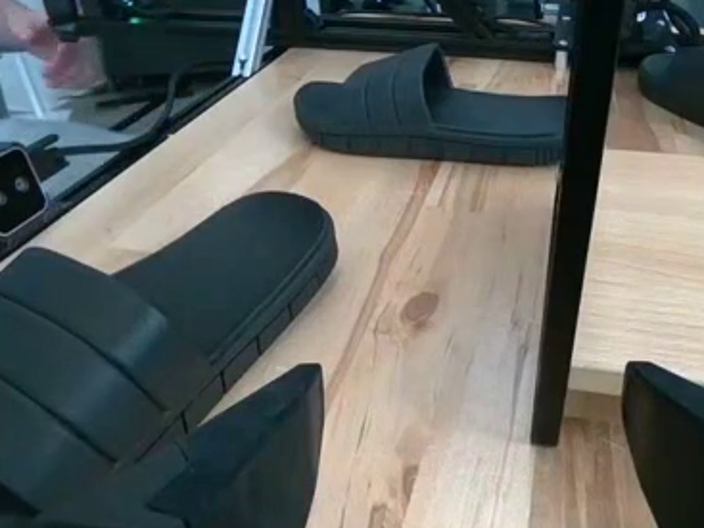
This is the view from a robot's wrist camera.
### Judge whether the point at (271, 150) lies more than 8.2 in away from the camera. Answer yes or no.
Yes

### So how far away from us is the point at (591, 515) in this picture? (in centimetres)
22 cm

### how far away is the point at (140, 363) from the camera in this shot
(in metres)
0.23 m

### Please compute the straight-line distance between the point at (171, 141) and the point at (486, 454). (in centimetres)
38 cm

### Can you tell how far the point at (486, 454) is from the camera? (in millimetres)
245 mm

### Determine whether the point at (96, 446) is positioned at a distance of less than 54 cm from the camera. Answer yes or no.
Yes

